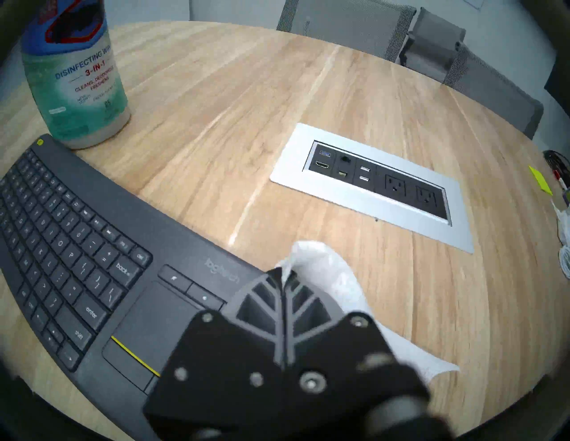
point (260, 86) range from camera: 344mm.
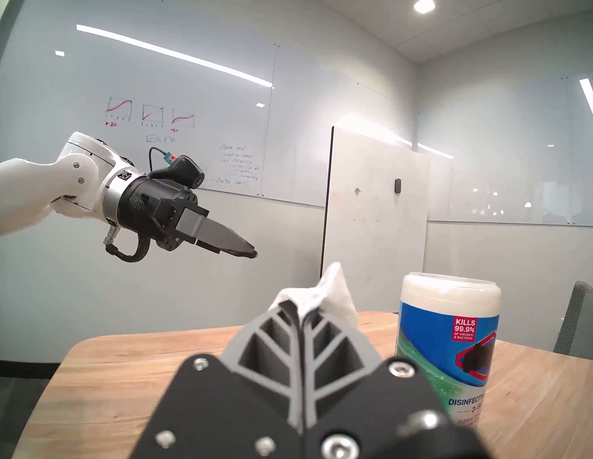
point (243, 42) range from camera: 1970mm.
